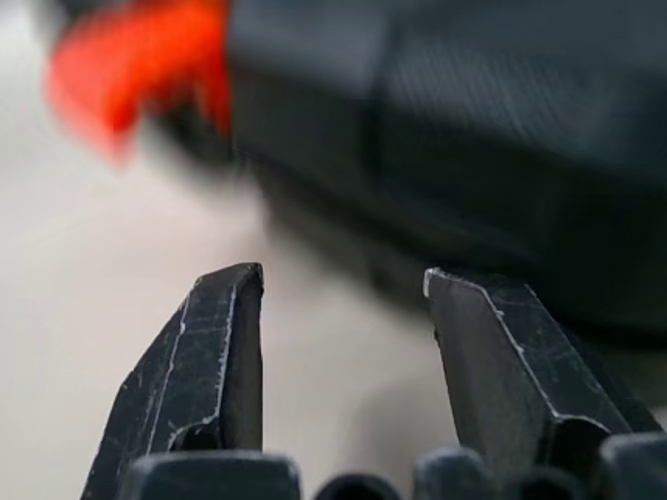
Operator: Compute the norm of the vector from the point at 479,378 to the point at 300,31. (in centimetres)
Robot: 5.9
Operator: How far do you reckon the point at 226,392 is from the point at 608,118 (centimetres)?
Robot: 6.0
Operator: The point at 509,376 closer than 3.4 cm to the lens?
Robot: no
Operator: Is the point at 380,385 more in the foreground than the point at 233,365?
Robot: no
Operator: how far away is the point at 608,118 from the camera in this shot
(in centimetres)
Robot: 8.2
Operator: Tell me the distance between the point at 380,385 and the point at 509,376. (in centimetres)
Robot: 4.9
